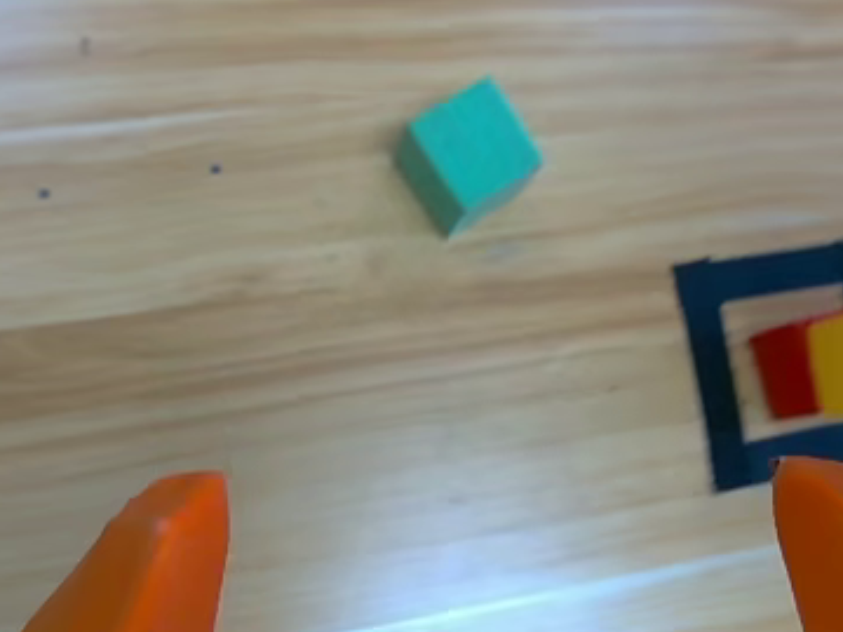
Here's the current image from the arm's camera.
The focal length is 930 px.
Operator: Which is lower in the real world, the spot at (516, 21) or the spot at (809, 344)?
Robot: The spot at (516, 21)
